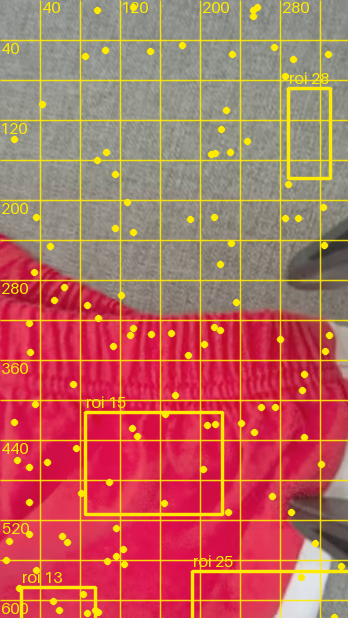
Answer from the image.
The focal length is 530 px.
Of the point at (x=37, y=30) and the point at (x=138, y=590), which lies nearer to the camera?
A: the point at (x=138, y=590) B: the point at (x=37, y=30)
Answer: A
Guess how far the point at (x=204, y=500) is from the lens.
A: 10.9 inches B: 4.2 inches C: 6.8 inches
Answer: B
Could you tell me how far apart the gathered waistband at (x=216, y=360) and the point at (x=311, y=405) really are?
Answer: 0.8 inches
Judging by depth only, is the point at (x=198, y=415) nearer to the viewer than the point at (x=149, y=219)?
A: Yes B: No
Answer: A
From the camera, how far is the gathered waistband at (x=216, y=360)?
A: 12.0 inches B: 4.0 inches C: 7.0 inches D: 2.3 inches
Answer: B
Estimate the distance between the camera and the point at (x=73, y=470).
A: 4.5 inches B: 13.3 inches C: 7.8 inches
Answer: A
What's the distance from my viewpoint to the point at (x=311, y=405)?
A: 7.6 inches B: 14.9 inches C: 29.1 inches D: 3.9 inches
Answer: D
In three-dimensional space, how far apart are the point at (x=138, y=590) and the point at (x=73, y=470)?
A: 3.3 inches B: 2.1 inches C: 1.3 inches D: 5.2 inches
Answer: C
